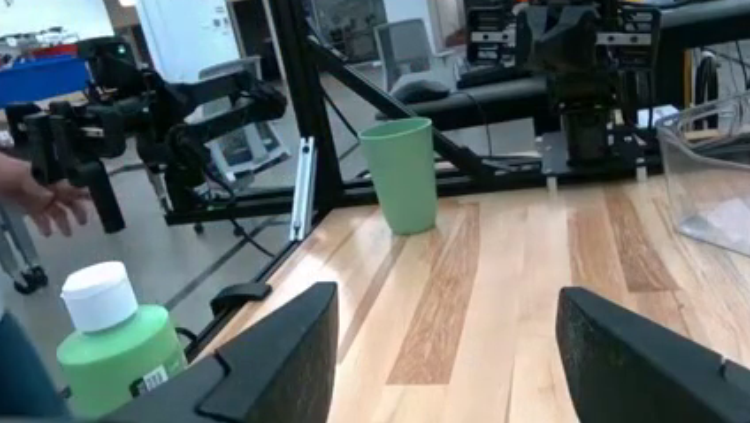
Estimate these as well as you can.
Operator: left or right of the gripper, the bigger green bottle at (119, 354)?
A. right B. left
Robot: B
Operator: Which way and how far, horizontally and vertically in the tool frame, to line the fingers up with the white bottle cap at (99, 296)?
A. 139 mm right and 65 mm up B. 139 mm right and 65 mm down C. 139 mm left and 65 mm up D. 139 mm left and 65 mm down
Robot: D
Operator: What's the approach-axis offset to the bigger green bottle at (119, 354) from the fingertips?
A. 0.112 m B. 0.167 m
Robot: A
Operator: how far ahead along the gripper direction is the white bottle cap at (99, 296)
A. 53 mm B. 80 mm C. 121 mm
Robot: C
